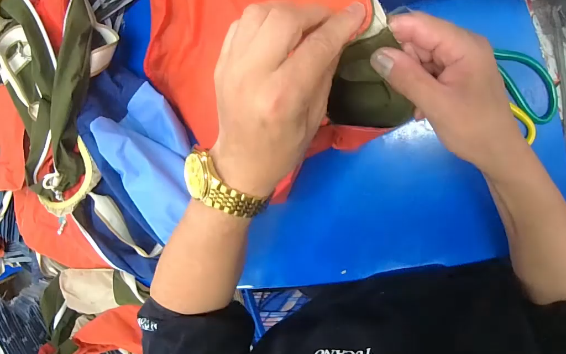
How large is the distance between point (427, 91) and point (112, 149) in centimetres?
38.9

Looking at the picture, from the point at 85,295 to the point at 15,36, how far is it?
0.580m

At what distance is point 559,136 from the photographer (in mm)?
286

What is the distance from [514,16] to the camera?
280 millimetres

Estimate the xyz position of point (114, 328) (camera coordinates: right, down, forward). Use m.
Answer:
(-0.443, 0.395, 0.752)

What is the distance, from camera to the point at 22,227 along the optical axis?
732 mm

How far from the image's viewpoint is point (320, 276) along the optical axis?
462 mm

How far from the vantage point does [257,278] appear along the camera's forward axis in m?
0.523

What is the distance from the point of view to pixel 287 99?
186 millimetres

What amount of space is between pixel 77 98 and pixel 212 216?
0.333m

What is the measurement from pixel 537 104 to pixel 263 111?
1.020ft

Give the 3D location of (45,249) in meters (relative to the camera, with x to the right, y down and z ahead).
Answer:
(-0.616, 0.184, 0.709)

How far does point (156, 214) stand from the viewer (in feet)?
1.443

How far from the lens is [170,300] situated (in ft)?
1.028

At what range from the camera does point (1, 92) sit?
0.734 m

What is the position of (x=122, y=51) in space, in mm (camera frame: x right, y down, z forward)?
(-285, -224, 528)
